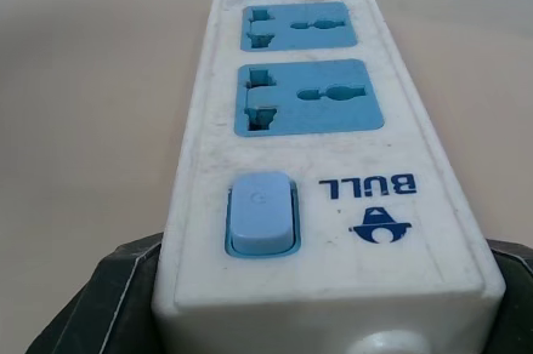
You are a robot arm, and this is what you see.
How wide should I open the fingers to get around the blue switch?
0.4 inches
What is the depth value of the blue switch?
3.1 inches
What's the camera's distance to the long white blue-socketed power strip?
3.0 inches
